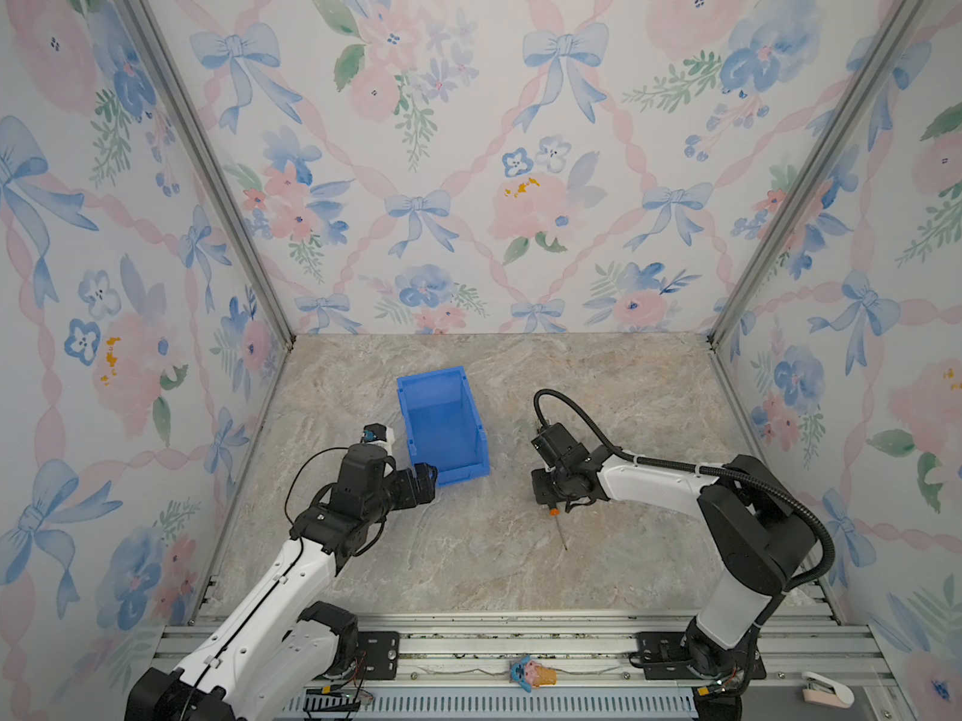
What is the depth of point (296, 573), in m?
0.518
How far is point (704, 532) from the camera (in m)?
0.894
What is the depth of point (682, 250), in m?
1.050
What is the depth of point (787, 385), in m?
0.992
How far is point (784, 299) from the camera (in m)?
0.999
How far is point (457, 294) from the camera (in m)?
1.160
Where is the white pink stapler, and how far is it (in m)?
(818, 688), 0.710 m
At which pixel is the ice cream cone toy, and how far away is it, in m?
(530, 675), 0.711 m
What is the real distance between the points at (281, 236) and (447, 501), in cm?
70.3
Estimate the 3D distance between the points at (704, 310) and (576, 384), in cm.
41.4
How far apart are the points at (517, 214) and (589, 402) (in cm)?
46.9
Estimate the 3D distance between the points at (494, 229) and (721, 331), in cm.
68.1
